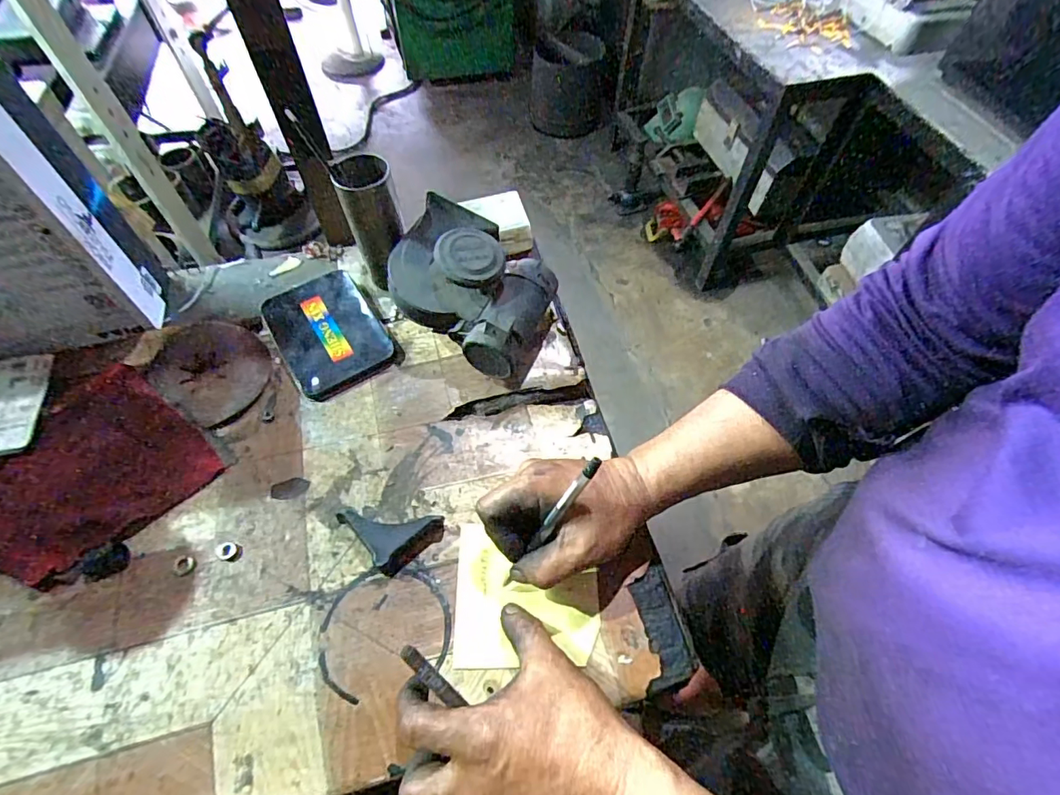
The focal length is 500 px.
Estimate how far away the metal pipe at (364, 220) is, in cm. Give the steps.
Edge pixels: (343, 156), (387, 290)
Real size ≈ 13.7 cm
Size in the image = √((387 - 343)² + (290 - 156)²) = 141 px
Distance = focal length · real size / size in the image = 500 · 13.7 / 141 = 48.6 cm
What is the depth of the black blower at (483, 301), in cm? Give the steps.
Edge pixels: (397, 241), (544, 338)
Real size ≈ 16.3 cm
Size in the image = √((544 - 397)² + (338 - 241)²) = 176 px
Distance = focal length · real size / size in the image = 500 · 16.3 / 176 = 46.3 cm
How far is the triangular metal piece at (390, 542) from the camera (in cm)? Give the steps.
Edge pixels: (336, 518), (444, 527)
Real size ≈ 8.3 cm
Size in the image = √((444 - 336)² + (527 - 518)²) = 108 px
Distance = focal length · real size / size in the image = 500 · 8.3 / 108 = 38.4 cm
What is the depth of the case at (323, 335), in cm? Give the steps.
Edge pixels: (304, 283), (357, 384)
Real size ≈ 11.1 cm
Size in the image = √((357 - 304)² + (384 - 283)²) = 114 px
Distance = focal length · real size / size in the image = 500 · 11.1 / 114 = 48.7 cm
